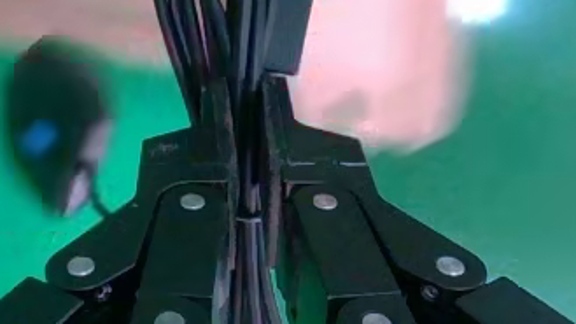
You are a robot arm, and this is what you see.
### Could you tell me the width of the black mouse? Tell me briefly.
About 56 mm, judging by the image.

### What is the true length of the black mouse, not its size in pixels? Tell me briefly.
Roughly 94 mm at its longest.

### Depth reading at the black mouse? Tell me briefly.
About 413 mm.

